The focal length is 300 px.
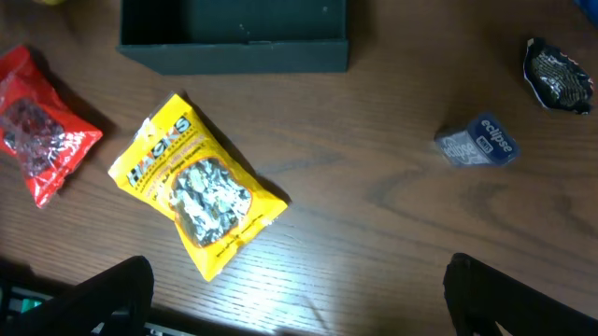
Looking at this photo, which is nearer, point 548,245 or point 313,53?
point 313,53

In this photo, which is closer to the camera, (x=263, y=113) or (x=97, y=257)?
(x=263, y=113)

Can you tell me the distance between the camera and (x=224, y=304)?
1.068 feet

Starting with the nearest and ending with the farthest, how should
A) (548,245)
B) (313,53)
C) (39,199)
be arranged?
(313,53)
(548,245)
(39,199)

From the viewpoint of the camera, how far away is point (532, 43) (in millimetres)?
270

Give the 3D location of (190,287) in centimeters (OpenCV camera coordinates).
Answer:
(-11.6, 13.3, 33.1)

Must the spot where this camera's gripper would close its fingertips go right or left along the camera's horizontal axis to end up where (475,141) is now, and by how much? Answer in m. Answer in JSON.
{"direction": "right", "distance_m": 0.132}

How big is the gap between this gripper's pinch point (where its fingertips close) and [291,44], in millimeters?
194

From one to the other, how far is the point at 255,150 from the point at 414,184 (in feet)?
0.542

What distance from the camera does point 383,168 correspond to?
30.4 cm

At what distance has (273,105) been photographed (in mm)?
320

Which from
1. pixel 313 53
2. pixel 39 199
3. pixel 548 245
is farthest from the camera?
pixel 39 199

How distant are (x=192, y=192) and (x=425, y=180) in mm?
231

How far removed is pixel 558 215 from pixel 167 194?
0.375m

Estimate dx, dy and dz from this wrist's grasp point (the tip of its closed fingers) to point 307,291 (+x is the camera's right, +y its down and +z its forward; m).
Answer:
(0.012, 0.095, 0.218)

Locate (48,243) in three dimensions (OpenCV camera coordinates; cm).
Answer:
(-29.5, 9.1, 35.6)

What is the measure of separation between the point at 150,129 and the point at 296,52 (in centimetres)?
17.6

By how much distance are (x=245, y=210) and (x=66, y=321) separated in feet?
0.783

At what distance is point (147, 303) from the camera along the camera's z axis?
0.093 meters

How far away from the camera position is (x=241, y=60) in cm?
27.5

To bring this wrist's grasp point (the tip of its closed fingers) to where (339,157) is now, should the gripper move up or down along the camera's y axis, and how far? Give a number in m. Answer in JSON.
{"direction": "up", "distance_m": 0.044}

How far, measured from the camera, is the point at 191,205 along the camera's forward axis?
30.2cm

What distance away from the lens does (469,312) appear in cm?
8.3

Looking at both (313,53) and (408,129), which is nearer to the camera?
(313,53)

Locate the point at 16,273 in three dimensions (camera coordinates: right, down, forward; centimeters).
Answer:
(-33.7, 13.0, 36.2)

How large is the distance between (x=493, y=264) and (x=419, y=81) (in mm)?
192

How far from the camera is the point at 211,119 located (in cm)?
32.9
